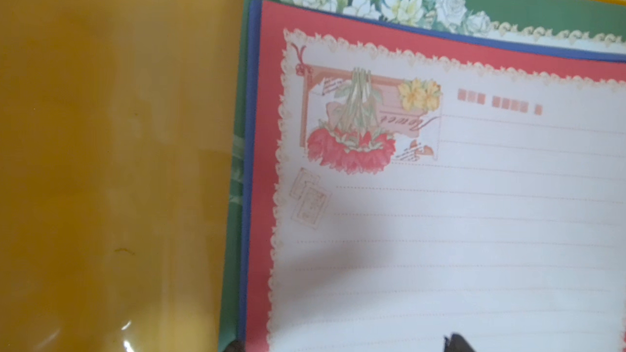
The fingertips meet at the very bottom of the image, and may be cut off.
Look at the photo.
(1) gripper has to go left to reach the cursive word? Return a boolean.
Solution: false
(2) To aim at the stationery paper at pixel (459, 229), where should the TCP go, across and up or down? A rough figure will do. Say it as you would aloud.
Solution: right by four centimetres, then up by one centimetre
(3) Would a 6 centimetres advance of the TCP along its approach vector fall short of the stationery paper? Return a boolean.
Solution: false
